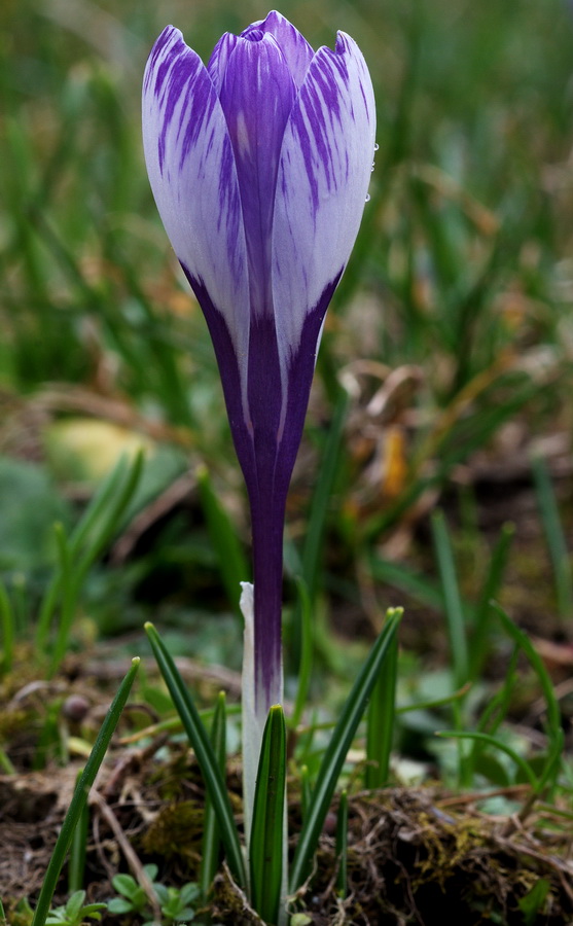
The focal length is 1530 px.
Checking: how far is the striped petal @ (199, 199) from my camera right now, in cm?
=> 18.8
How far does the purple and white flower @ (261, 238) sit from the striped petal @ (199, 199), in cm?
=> 1.0
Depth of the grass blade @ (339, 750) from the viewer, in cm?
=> 21.8
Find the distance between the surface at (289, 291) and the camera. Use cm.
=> 19.4
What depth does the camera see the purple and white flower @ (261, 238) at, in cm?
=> 19.2
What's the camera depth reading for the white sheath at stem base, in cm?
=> 21.1
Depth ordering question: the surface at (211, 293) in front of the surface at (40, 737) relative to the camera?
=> Yes
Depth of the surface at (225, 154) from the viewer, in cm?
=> 18.6
